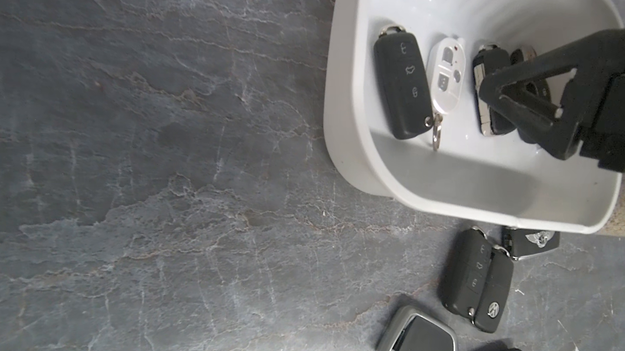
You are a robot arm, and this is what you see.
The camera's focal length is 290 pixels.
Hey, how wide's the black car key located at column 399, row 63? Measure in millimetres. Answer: 33 millimetres
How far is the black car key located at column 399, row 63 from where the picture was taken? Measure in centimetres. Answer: 19.0 centimetres
